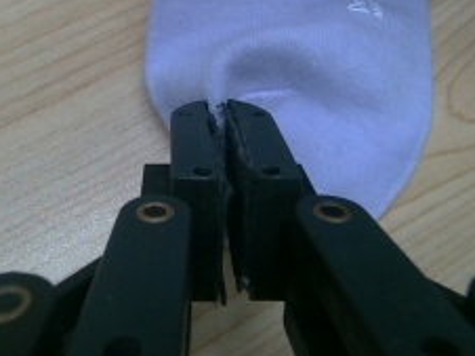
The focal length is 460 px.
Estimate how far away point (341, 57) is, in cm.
10.5
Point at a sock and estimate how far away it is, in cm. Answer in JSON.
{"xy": [288, 24], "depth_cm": 11.3}
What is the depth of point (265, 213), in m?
0.075
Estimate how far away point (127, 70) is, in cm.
13.0
